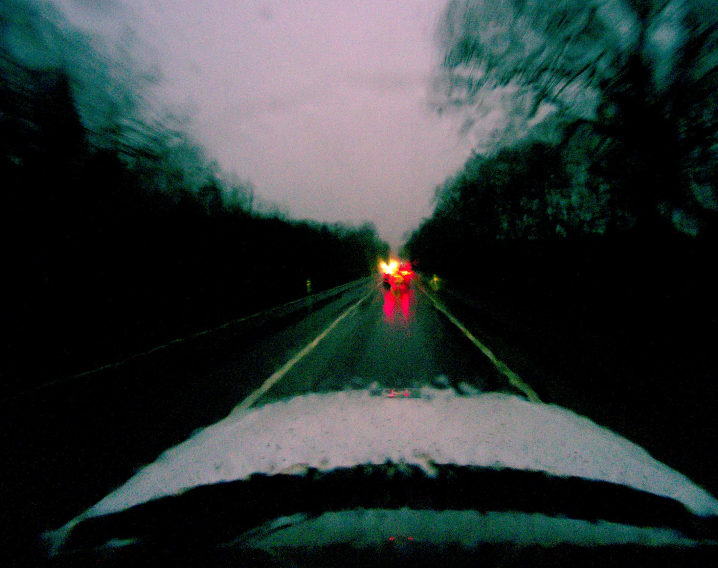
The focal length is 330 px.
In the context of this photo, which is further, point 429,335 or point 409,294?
point 409,294

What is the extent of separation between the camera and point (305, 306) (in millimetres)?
21573

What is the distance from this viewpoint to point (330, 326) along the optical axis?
874cm

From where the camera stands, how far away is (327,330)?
8178mm

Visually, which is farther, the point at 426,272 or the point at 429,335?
the point at 426,272

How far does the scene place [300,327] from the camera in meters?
8.91

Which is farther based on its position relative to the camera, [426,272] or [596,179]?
[426,272]

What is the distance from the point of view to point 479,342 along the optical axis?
636 cm

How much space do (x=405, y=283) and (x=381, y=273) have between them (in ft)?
6.01

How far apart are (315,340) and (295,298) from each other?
11.9m

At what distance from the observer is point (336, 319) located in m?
9.52

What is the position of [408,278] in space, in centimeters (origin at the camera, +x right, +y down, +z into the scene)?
(352, -33, 2267)

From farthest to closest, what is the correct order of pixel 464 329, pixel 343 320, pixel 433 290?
1. pixel 433 290
2. pixel 343 320
3. pixel 464 329

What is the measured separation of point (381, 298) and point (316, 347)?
16256mm

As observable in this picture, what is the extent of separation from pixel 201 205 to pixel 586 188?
26.3m

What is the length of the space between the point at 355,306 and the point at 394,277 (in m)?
9.83

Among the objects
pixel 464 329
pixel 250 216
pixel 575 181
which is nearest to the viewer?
pixel 464 329

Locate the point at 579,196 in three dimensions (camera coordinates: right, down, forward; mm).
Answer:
(11701, -4563, 16070)

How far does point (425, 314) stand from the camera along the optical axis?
9911 millimetres

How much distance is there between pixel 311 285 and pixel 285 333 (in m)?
13.5

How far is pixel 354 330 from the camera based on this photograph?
8.10 m

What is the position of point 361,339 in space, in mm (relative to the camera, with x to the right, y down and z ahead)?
(76, 1160, 7089)

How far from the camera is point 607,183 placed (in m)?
15.2
